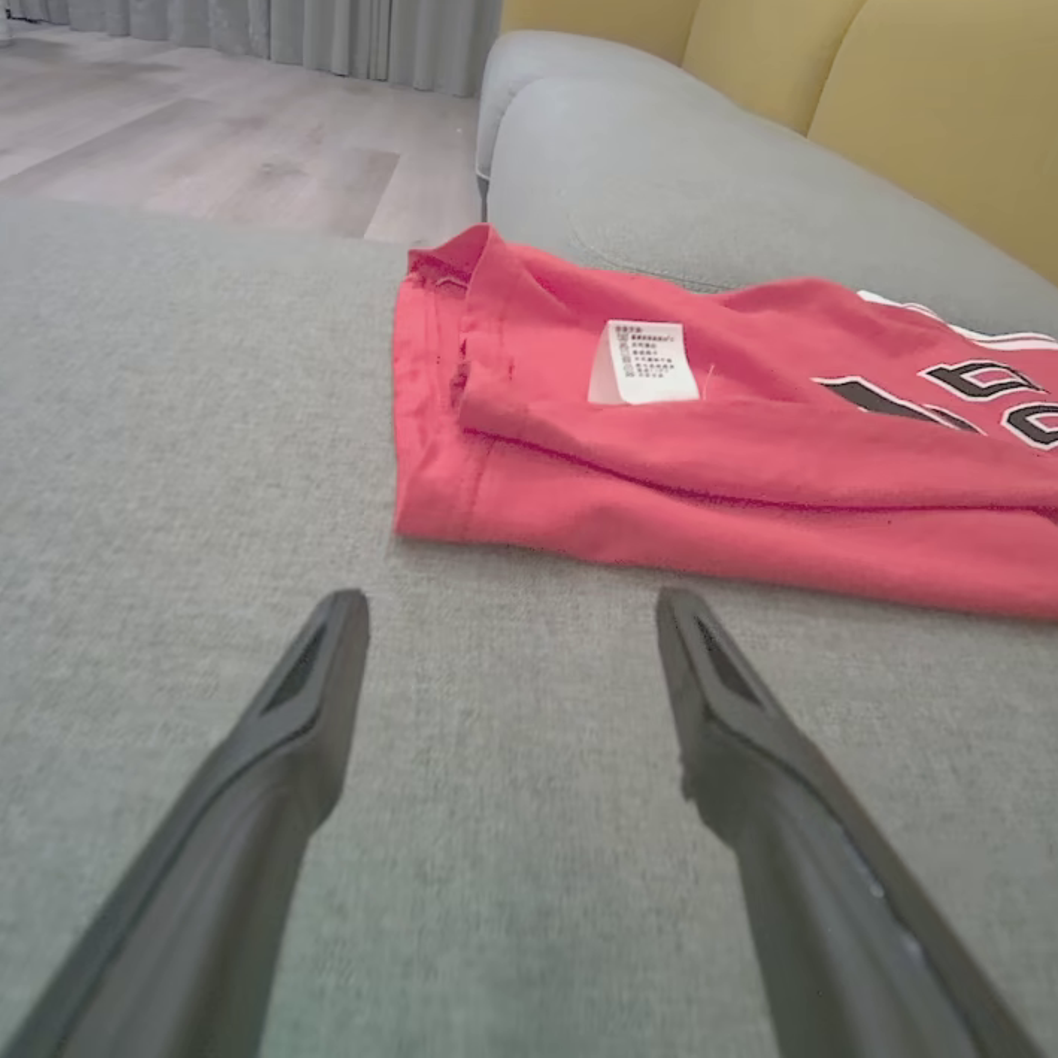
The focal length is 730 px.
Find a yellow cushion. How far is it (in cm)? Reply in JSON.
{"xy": [769, 26], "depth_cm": 169.4}
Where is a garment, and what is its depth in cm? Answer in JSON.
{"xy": [908, 458], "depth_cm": 22.5}
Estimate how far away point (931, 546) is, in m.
0.208
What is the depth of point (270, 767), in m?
0.074
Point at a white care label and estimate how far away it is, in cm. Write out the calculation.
Location: (643, 373)
Endpoints: (594, 361), (687, 361)
Apparent size = 687 - 594 = 93 px
Actual size ≈ 3.0 cm
Distance from the camera = focal length · actual size / apparent size = 730 · 3.0 / 93 = 23.5 cm
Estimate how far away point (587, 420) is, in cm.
20.6
